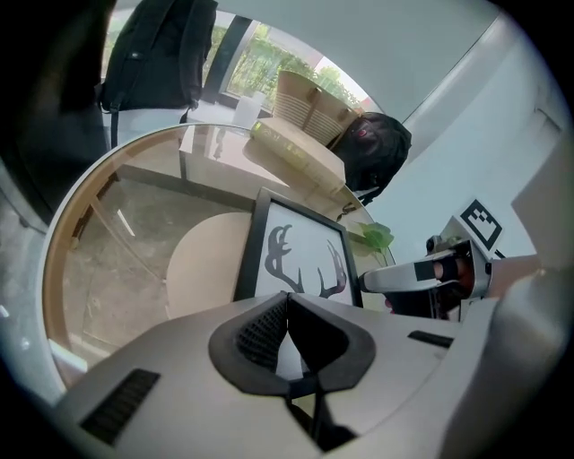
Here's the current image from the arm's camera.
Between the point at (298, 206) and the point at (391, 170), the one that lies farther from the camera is the point at (391, 170).
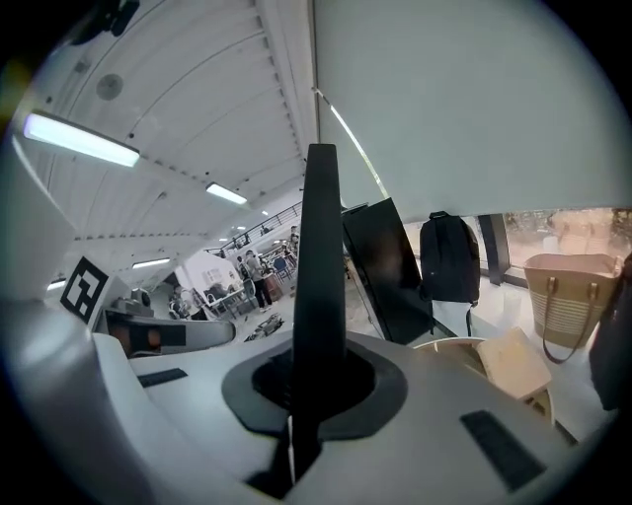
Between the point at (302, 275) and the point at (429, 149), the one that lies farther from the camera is the point at (429, 149).
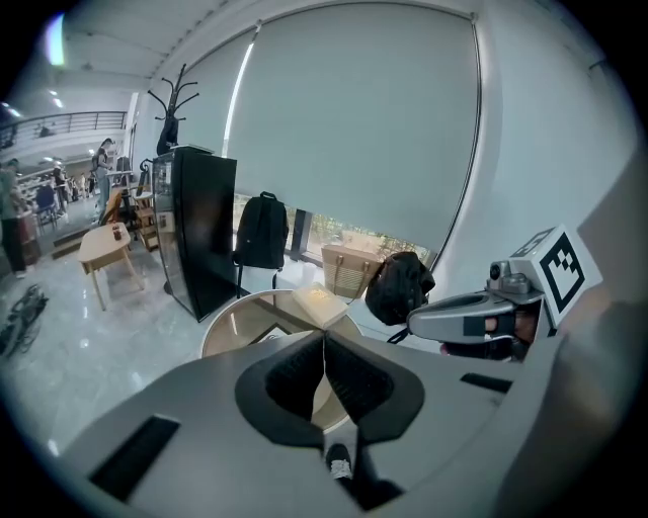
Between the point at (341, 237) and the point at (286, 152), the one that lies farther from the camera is the point at (341, 237).
